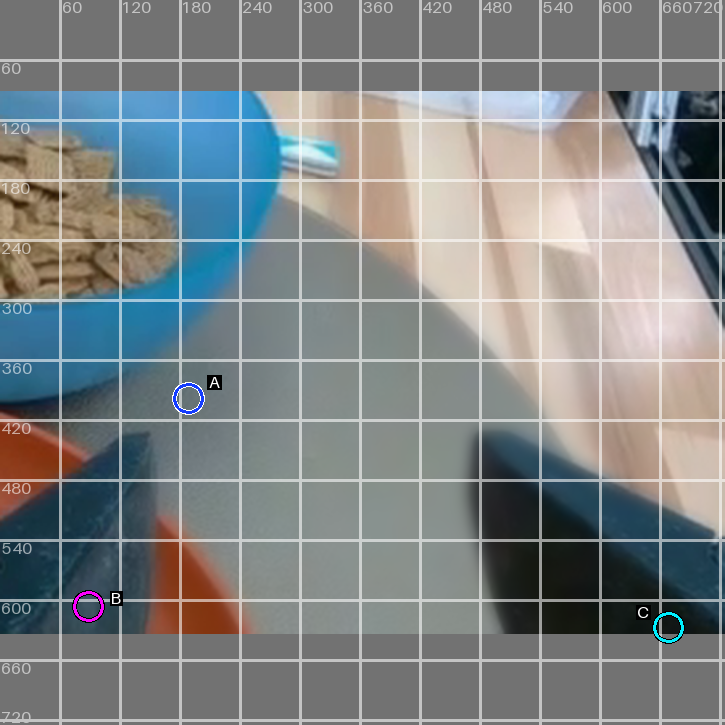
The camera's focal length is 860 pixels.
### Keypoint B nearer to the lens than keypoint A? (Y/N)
Y.

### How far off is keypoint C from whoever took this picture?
7.1 centimetres.

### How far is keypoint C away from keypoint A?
21.4 centimetres.

